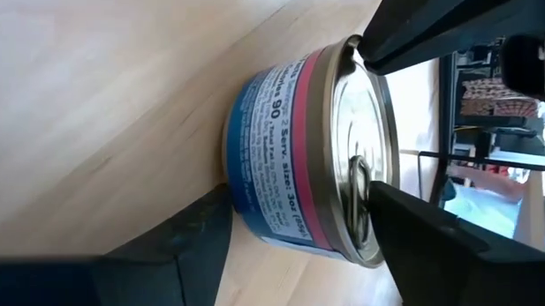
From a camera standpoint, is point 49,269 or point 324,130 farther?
point 324,130

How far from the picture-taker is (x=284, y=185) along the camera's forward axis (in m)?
0.093

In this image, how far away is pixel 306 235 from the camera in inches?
3.86

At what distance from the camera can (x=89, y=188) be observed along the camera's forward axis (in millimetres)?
72

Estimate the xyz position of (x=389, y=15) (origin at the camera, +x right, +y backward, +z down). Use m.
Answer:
(0.045, -0.110, -0.053)

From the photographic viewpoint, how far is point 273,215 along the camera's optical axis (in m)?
0.101

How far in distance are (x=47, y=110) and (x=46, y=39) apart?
1.5 cm

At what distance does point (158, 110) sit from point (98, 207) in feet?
0.101

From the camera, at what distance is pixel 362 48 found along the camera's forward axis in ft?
0.373

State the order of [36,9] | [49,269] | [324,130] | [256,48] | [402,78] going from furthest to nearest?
1. [402,78]
2. [256,48]
3. [324,130]
4. [36,9]
5. [49,269]

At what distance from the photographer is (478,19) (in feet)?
0.336

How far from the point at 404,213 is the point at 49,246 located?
90mm

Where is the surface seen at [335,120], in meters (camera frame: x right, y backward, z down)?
(0.020, -0.090, -0.010)

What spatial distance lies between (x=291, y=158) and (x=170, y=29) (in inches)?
2.06

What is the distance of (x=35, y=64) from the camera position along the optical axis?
0.060 metres

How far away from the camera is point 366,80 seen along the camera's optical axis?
4.72 inches

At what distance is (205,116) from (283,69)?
34 mm

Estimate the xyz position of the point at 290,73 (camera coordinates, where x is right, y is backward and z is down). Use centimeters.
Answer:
(0.6, -10.3, -2.8)

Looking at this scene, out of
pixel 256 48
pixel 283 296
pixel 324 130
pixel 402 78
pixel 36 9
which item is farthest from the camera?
pixel 402 78

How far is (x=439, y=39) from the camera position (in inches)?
4.22

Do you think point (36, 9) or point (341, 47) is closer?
point (36, 9)

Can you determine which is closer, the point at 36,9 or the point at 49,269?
the point at 49,269
